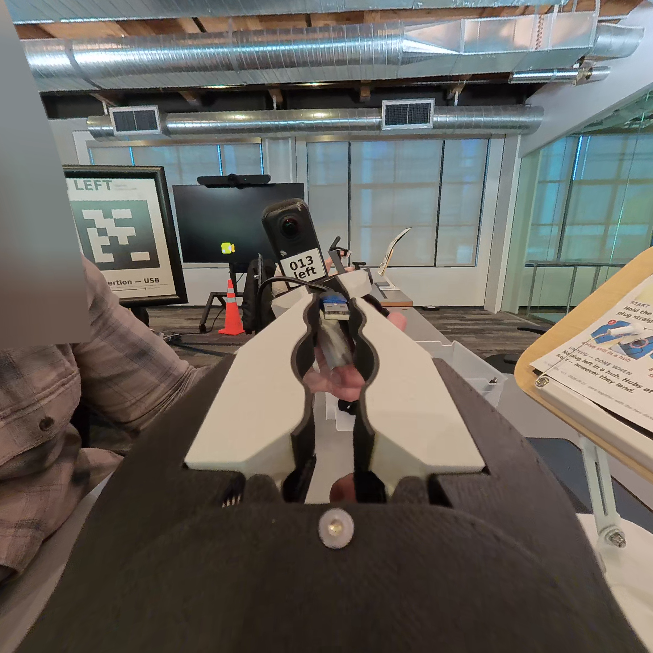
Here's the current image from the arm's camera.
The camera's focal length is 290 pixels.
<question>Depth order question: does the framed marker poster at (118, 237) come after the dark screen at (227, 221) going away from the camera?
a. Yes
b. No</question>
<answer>b.</answer>
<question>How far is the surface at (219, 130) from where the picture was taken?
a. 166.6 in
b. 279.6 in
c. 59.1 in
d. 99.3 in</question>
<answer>a.</answer>
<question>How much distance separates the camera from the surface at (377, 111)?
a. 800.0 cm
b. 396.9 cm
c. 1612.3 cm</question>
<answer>b.</answer>
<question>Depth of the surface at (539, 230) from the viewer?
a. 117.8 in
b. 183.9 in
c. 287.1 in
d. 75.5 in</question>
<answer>b.</answer>
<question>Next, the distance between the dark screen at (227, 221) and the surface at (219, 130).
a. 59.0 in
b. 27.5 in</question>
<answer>a.</answer>
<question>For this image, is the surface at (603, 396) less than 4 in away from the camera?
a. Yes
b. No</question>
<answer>b.</answer>
